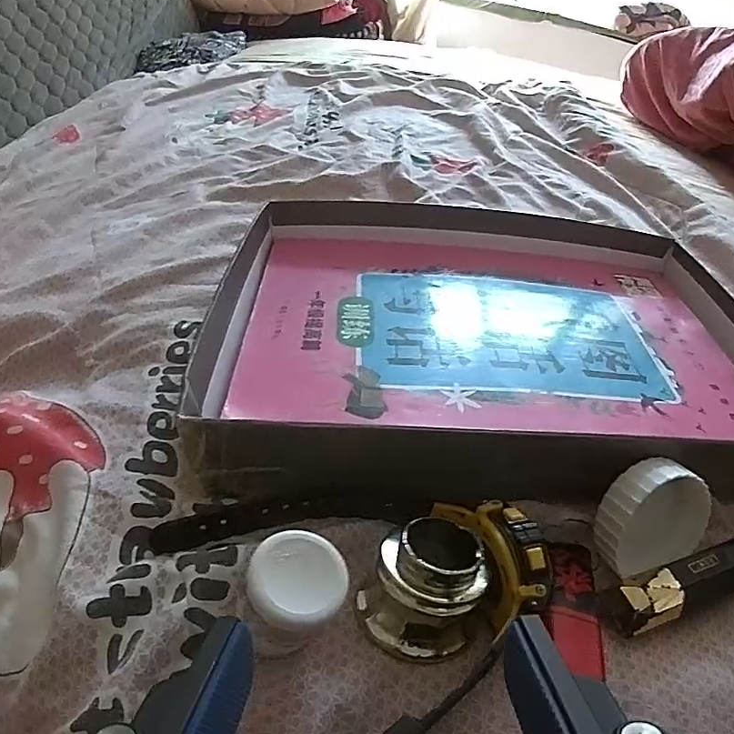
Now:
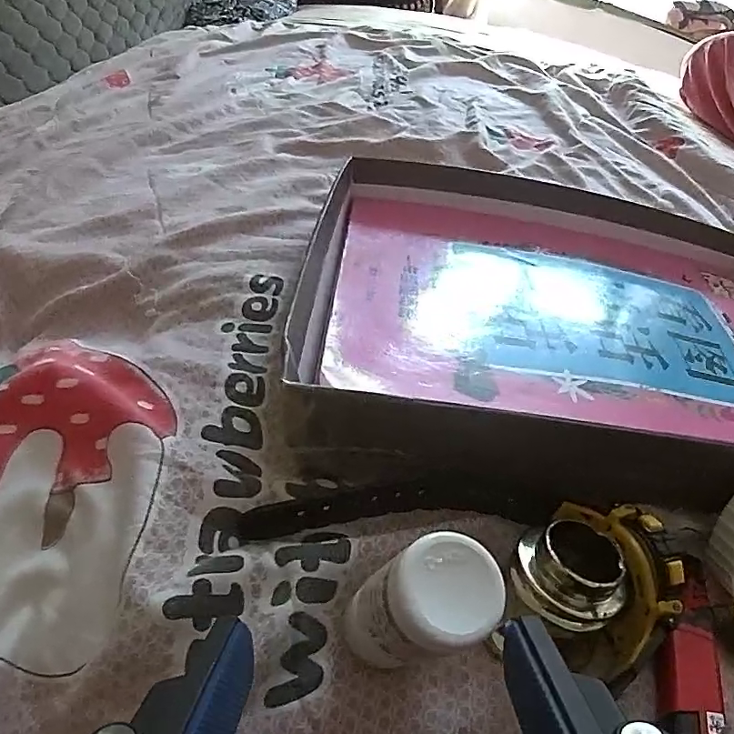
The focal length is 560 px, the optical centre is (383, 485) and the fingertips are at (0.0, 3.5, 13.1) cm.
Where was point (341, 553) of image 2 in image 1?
[230, 557]
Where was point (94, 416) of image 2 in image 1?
[36, 456]
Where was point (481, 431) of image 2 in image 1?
[363, 445]
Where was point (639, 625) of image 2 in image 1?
[507, 609]
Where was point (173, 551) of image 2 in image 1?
[97, 564]
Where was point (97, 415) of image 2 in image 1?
[39, 455]
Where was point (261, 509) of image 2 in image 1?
[166, 525]
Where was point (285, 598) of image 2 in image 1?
[182, 596]
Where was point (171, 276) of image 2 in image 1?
[107, 329]
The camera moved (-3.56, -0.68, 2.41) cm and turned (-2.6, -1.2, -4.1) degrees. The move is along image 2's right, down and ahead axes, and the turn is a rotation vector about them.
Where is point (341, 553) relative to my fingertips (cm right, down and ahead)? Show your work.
Match in image 1: (230, 557)
Lens distortion: small
Corrected for the turn = (230, 557) rotated by (2.6, 1.2, 4.1) degrees = (239, 520)
Shift in x = 239 - 341 = -102 px
Pixels from centre = 239 - 383 = -144 px
Depth = (focal length × move right - pixels from centre × move ahead) / shift = (560 × (-3.56) - (-144) × 2.41) / (-102) = (-1993.6 - (-347.04)) / (-102) = -1646.56 / (-102) = 16.1 cm
Right of the camera = (x - centre x) × depth / focal length = (341 - 383) × 16.1 / 560 = -1.2 cm
Down from the camera = (y - centre y) × depth / focal length = (553 - 485) × 16.1 / 560 = 2.0 cm
From the fingertips = (right, down, depth) - fingertips = (-1.2, 2.0, 16.1) - (0.0, 3.5, 13.1) = (-1.2, -1.5, 3.0) cm
Between the fingers? no
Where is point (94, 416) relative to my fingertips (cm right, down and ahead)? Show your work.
Match in image 1: (36, 456)
Lens distortion: too large to triangulate
Depth by eye ≈ 17.5 cm
Right of the camera ≈ -10.0 cm
Down from the camera ≈ -2.4 cm
From the fingertips = (right, down, depth) - fingertips = (-10.0, -2.4, 17.5) - (0.0, 3.5, 13.1) = (-10.0, -5.9, 4.4) cm
Between the fingers? no
